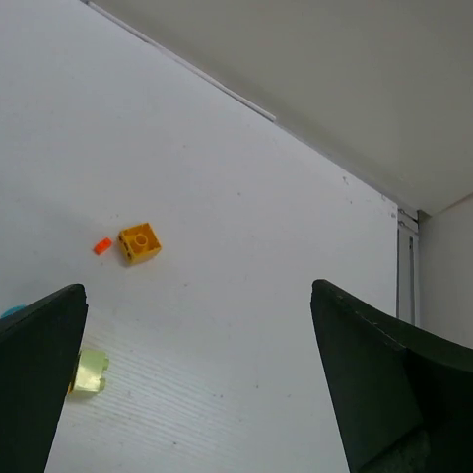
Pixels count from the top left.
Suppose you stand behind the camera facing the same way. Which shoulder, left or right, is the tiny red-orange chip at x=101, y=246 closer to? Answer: left
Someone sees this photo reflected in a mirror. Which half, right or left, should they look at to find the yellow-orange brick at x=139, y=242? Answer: right
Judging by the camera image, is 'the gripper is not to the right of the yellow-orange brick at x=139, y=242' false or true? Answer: false
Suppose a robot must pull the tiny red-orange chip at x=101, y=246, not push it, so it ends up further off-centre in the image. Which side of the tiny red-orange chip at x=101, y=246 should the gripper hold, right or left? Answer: left
